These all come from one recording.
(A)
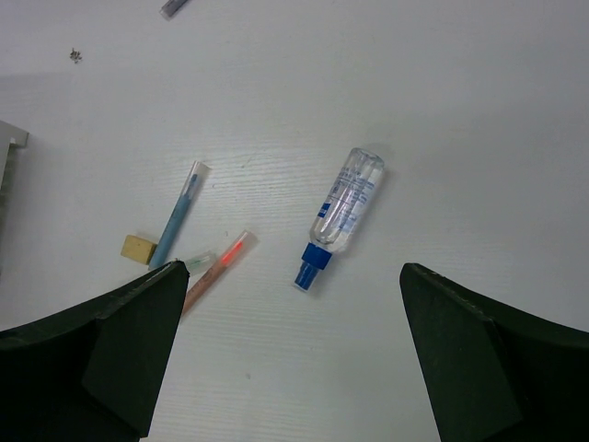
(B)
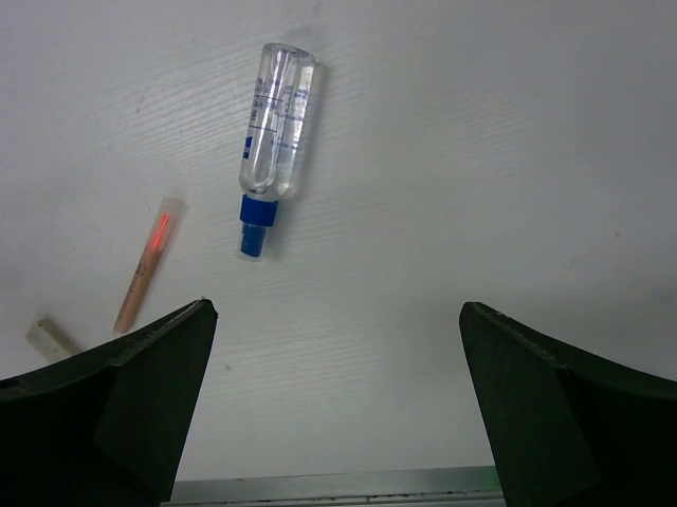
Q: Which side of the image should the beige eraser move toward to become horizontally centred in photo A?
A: right
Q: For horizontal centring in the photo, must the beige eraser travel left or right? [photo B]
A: right
